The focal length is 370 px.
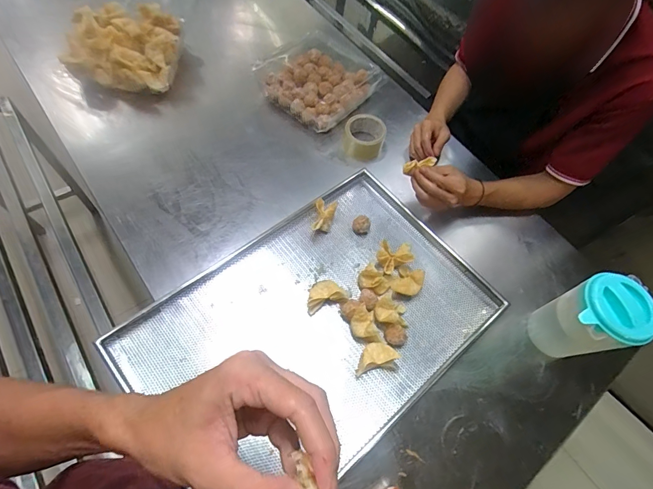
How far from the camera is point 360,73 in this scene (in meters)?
0.962

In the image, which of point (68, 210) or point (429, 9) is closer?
point (429, 9)

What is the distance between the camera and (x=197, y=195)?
0.783 m

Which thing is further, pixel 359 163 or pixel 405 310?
pixel 359 163

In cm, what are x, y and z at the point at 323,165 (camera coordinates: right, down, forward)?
(-0.6, -18.6, 87.0)

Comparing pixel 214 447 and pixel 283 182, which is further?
pixel 283 182

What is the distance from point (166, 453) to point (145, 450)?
15 mm

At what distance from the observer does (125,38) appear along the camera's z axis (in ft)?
2.910

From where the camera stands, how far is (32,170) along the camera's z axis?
1.300 meters

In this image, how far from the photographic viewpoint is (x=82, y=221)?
169.5 cm

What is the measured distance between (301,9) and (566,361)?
1222mm

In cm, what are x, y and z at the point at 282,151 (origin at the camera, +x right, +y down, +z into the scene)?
(-10.6, -22.4, 89.0)

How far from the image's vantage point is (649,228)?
1124 mm

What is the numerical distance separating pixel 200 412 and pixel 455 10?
5.143ft

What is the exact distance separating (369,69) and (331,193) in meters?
0.366

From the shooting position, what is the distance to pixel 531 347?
0.730 metres

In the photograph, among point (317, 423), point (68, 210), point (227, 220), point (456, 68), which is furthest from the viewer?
point (68, 210)

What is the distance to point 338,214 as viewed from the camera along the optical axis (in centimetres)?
78.8

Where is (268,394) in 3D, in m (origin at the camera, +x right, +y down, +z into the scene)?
(-0.035, 0.089, 0.219)

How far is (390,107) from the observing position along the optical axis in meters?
1.045

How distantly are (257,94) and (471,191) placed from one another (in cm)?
59.5

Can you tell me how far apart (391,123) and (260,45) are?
42.9cm

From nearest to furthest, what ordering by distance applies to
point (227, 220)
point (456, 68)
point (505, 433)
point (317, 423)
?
point (317, 423), point (505, 433), point (227, 220), point (456, 68)
